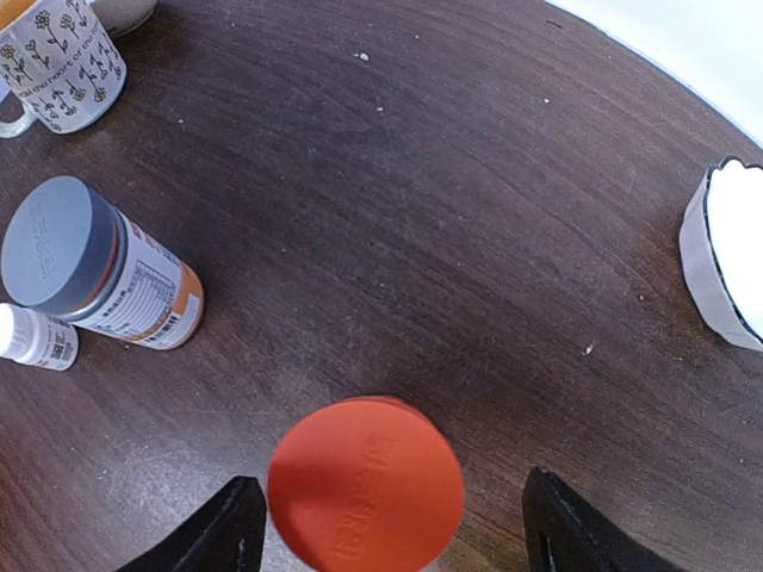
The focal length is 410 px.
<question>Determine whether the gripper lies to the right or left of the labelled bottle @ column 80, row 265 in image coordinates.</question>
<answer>Right.</answer>
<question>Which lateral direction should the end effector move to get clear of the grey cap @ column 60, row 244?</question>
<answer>Right.</answer>
